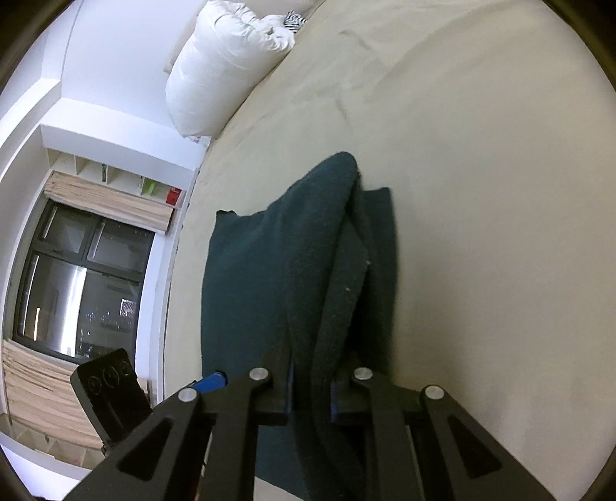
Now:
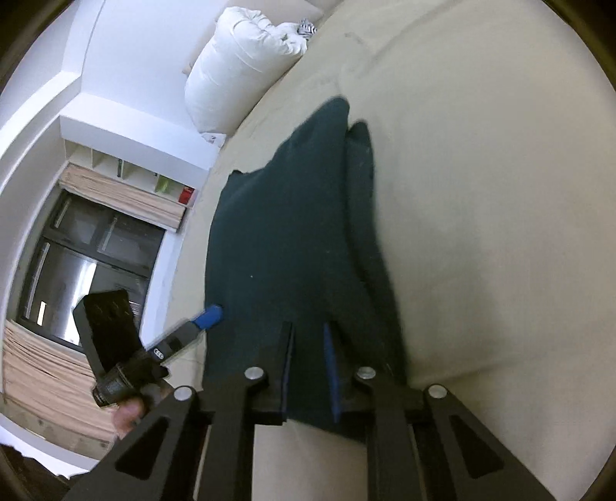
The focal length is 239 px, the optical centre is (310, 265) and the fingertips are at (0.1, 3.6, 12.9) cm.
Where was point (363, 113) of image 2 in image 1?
[373, 154]
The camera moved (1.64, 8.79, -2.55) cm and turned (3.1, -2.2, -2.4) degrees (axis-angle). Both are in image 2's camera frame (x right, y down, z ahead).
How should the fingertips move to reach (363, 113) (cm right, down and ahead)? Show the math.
Same point in image 1: (373, 154)
Lens distortion: too large to triangulate
Depth by eye ~ 21.4 cm
Right of the camera ~ 5.7 cm
Down from the camera ~ -16.3 cm
Offset = (right, down, depth) - fingertips = (5.7, -16.3, 21.4) - (0.1, 3.6, 12.9) = (5.6, -19.9, 8.5) cm
Between the fingers? no
